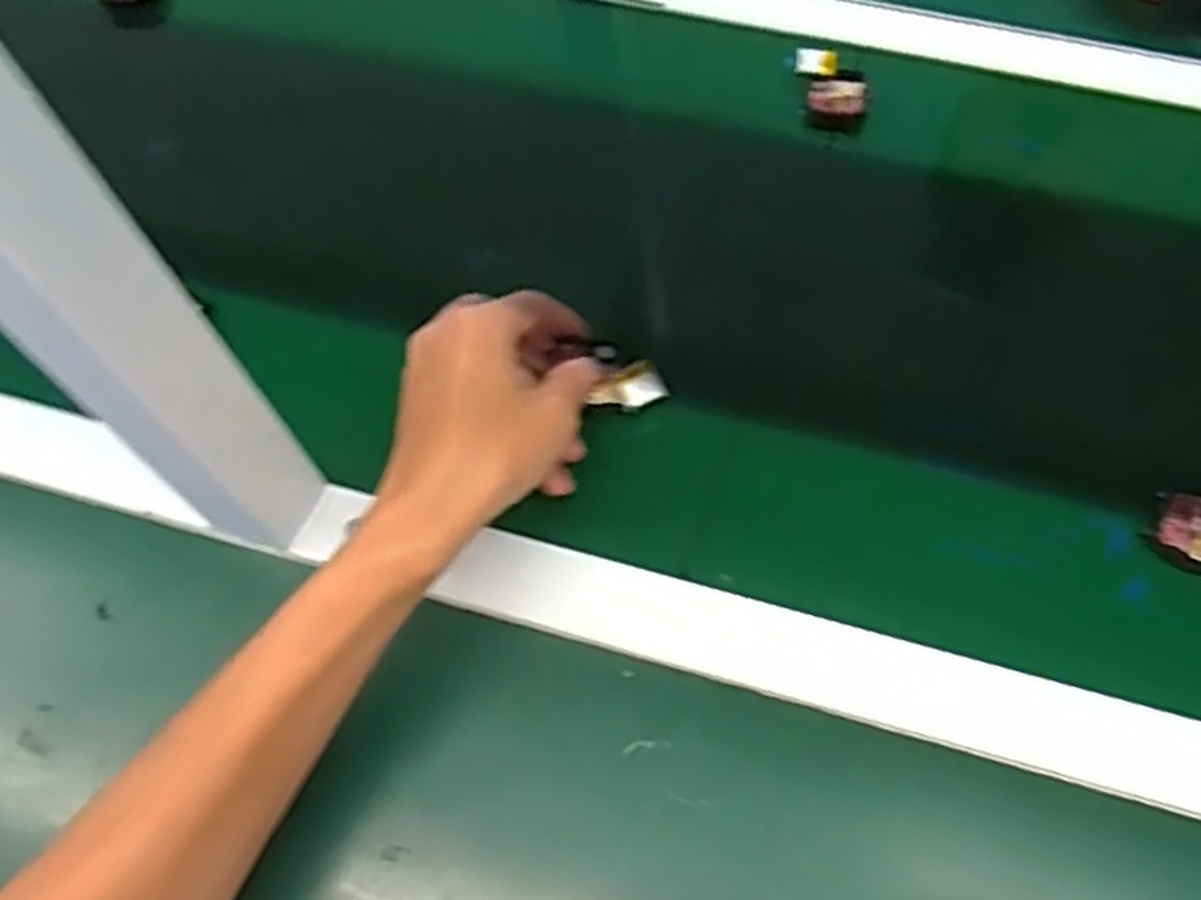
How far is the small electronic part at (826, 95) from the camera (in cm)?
60.5
